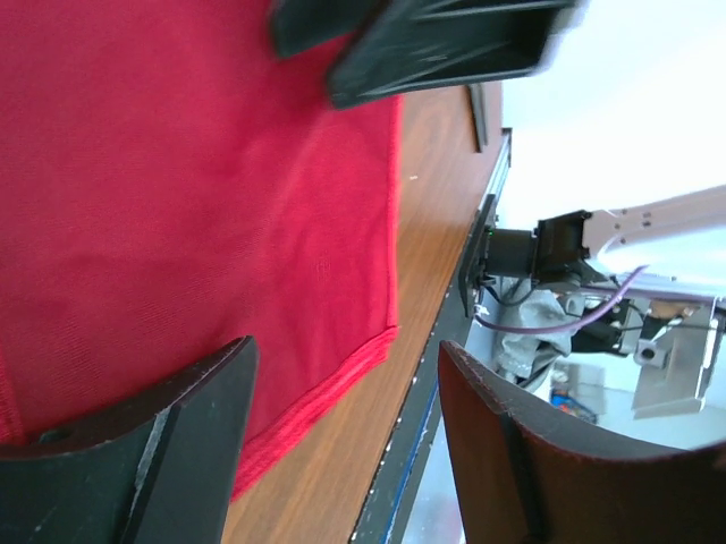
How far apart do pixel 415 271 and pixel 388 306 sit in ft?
0.255

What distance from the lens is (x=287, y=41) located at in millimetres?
155

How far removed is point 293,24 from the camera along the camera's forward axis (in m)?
0.152

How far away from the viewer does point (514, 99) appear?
2.412ft

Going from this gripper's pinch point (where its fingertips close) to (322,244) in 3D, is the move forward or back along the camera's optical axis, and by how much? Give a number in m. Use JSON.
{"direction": "forward", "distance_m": 0.059}

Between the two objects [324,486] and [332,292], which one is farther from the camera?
[324,486]

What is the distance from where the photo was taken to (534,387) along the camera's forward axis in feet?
2.890

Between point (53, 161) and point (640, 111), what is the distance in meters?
0.796

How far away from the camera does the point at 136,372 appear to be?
12.0cm

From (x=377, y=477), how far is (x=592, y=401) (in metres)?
3.165

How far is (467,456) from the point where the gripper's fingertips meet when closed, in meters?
0.057

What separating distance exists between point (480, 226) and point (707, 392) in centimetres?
51.4

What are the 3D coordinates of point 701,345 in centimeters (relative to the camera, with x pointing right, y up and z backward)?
(56.7, -11.9, -74.8)

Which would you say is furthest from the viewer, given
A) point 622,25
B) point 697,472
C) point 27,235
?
point 622,25

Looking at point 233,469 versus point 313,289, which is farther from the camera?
point 313,289

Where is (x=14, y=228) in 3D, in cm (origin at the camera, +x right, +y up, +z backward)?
(-7.3, 1.0, -8.9)

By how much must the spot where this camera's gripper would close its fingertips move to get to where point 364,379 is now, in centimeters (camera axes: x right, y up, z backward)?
(0.5, -4.1, -13.3)

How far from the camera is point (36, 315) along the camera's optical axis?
0.095m

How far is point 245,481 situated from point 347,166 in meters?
0.149

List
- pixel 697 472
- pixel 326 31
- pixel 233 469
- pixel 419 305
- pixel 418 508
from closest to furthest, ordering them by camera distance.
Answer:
1. pixel 697 472
2. pixel 233 469
3. pixel 326 31
4. pixel 419 305
5. pixel 418 508

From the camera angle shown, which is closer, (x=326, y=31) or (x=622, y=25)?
(x=326, y=31)

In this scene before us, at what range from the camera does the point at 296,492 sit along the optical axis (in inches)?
8.48

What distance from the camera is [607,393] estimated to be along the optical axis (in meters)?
3.056

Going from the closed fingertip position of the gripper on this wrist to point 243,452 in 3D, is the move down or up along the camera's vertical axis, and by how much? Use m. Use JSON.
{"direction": "down", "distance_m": 0.043}

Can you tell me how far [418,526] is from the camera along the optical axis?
1.426 feet

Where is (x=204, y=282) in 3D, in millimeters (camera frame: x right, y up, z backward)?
(-53, -2, -140)

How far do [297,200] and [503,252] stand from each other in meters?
0.418
